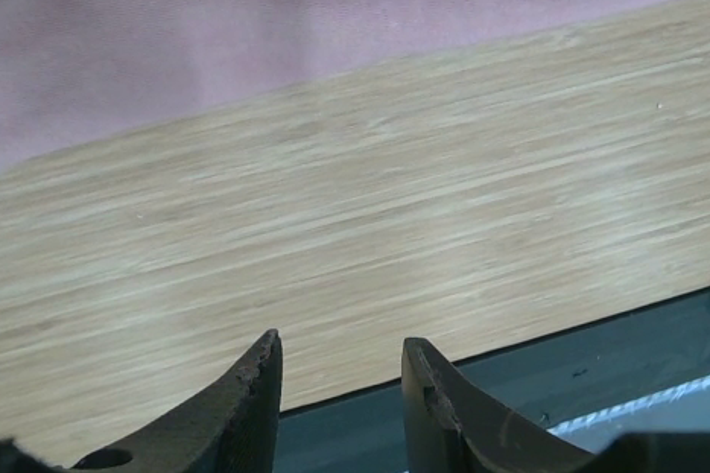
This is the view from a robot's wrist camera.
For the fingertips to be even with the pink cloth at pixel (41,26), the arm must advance 3 in.
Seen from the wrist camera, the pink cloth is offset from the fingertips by 3 in to the left.
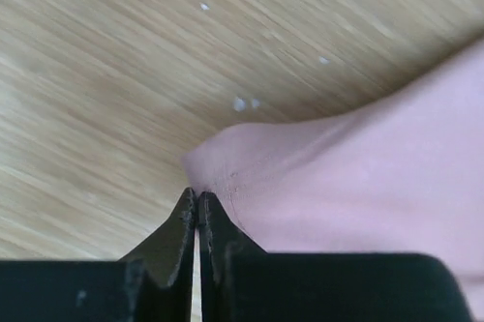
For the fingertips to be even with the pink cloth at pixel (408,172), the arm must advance 3 in.
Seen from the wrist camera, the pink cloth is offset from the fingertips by 5 in to the right.
